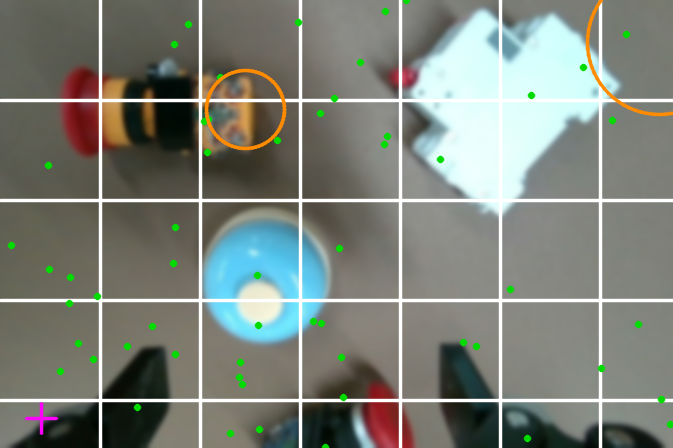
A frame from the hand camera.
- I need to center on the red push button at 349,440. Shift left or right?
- right
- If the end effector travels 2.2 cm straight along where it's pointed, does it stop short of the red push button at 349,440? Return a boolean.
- true
